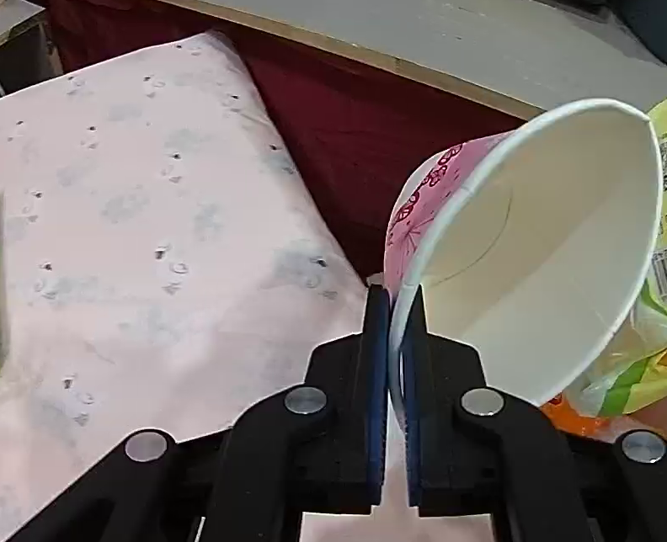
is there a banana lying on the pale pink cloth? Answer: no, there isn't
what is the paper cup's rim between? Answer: the black gripper's two fingers
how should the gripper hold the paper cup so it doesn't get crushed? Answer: pinch the rim gently
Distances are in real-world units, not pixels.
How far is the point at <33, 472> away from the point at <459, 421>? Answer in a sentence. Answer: As the crow flies, the point at <33, 472> to the point at <459, 421> is 260 millimeters.
